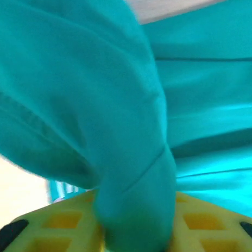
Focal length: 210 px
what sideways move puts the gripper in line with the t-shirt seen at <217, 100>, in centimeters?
6.2 cm right
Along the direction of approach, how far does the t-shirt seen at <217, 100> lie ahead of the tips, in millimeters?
about 80 mm
